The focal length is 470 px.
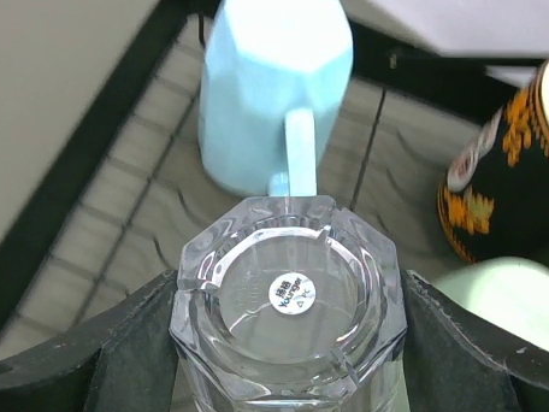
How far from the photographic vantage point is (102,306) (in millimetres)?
266

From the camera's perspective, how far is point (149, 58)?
31.8cm

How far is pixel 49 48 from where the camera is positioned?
36.0cm

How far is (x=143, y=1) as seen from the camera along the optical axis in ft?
1.30

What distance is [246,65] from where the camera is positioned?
0.22m

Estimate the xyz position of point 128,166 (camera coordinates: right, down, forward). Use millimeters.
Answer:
(-93, -25, 303)

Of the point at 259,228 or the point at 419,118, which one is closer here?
the point at 259,228

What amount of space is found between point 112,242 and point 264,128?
0.386 ft

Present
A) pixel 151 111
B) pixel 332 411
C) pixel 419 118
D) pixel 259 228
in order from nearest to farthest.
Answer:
pixel 332 411, pixel 259 228, pixel 151 111, pixel 419 118

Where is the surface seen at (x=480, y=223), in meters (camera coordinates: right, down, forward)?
(0.120, 0.010, 0.268)

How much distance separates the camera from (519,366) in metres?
0.07

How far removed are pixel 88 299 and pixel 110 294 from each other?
0.47 inches

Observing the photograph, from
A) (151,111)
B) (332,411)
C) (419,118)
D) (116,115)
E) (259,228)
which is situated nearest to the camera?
(332,411)

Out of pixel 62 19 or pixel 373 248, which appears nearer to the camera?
pixel 373 248

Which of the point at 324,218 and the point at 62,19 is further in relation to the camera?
the point at 62,19

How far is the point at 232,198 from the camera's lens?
307 mm

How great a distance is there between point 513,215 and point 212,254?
186 millimetres

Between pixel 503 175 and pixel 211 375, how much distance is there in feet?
0.65

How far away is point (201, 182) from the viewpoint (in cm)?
30.8

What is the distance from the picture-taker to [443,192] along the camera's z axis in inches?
11.98

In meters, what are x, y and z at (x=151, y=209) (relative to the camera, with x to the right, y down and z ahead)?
(-0.077, 0.002, 0.294)

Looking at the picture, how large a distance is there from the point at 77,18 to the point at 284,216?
325 mm

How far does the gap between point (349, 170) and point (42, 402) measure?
0.28m
